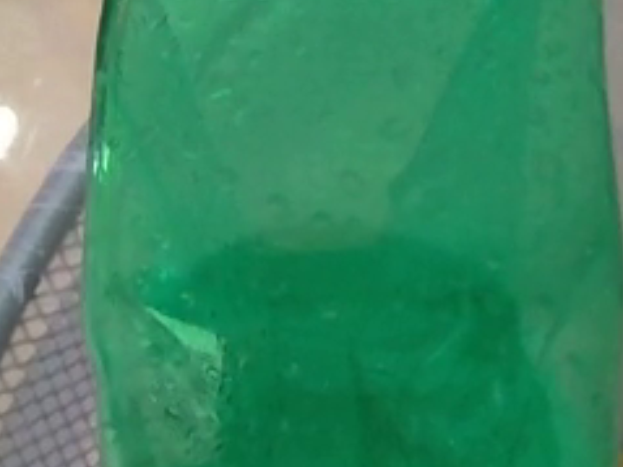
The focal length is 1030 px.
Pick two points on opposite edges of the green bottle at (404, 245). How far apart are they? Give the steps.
Actual span ≈ 3.4 cm
Endpoints: (89, 245), (621, 245)
Apparent span = 621 − 89 = 532 px
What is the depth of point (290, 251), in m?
0.060
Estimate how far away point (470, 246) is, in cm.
6.0
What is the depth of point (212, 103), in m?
0.063
